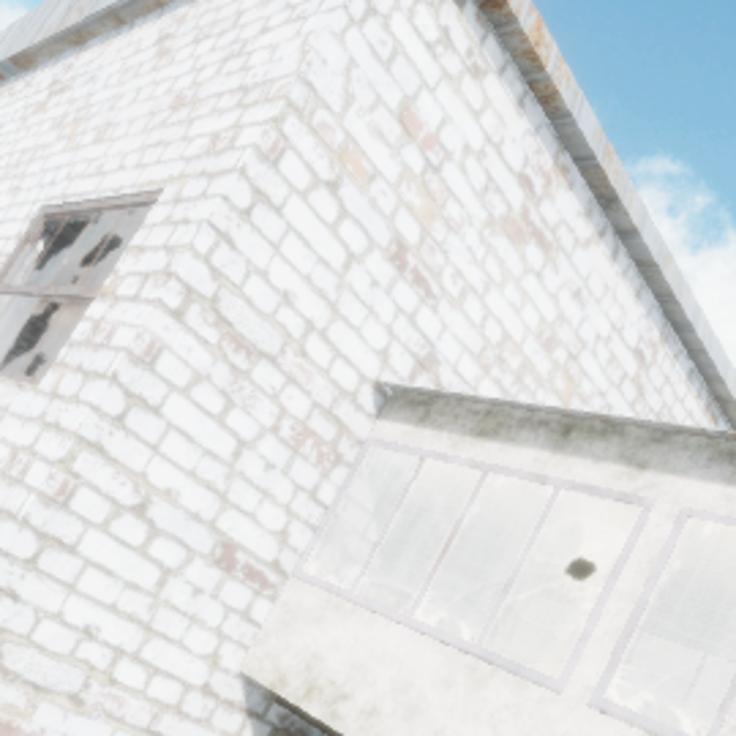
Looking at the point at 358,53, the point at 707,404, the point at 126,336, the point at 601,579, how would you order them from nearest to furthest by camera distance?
1. the point at 126,336
2. the point at 358,53
3. the point at 601,579
4. the point at 707,404

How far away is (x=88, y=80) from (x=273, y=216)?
570cm

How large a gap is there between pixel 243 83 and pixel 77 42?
6.16 m

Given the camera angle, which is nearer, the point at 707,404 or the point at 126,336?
the point at 126,336

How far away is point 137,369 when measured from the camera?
6762 mm

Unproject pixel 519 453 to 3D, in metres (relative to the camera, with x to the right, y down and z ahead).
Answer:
(1.22, 0.74, 7.29)

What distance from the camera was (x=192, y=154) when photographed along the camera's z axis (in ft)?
26.5

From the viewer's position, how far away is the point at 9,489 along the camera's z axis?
21.5 ft

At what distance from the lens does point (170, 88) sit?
9491 mm

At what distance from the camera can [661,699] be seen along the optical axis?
1319 centimetres

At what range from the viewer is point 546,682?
591 cm

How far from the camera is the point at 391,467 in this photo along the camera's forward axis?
8.77 meters

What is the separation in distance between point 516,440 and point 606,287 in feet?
13.6

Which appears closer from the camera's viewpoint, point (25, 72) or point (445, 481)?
point (445, 481)

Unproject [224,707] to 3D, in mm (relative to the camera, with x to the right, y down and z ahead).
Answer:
(-1320, 3127, 7590)

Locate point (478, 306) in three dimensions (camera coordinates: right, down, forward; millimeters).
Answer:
(1111, -583, 9408)

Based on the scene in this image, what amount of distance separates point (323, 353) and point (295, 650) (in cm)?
268

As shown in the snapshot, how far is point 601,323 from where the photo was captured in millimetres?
10948

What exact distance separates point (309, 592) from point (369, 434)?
1.68 metres

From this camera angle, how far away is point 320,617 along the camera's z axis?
747 centimetres

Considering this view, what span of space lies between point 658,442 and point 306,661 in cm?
335

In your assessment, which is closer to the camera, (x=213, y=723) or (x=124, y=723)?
(x=124, y=723)

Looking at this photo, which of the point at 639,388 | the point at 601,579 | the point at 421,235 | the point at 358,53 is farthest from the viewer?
the point at 639,388
